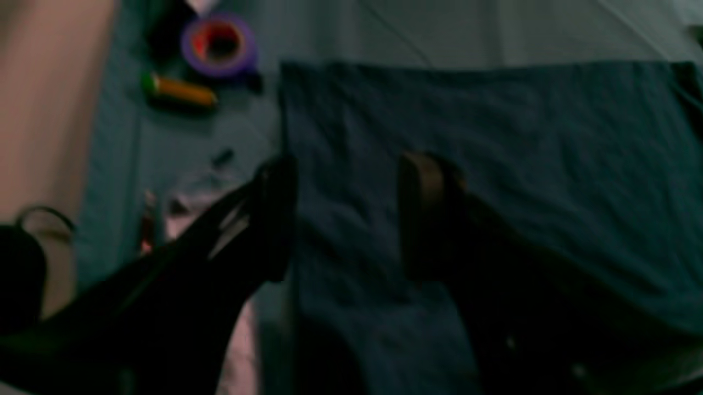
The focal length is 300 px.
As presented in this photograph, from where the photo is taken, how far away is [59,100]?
0.694 ft

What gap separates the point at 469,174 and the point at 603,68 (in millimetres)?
159

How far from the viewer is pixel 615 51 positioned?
0.253 m

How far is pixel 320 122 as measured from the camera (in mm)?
220

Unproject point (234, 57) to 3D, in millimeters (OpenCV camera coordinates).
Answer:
(-90, -105, 218)

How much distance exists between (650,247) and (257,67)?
322 millimetres

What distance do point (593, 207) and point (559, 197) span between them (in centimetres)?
2.7

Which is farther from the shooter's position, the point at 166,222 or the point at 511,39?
the point at 511,39

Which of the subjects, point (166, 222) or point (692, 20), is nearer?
point (166, 222)

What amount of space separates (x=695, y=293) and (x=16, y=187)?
483 mm

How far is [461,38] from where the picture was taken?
0.244 metres

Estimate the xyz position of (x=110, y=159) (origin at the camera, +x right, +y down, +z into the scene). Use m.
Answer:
(-0.170, -0.028, 0.203)

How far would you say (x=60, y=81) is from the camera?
0.704ft

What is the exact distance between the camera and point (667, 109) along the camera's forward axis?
246 mm

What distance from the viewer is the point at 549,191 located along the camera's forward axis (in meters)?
0.222

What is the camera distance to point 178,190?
19.0cm

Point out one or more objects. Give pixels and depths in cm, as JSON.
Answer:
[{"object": "T-shirt", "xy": [494, 176], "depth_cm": 22.1}]
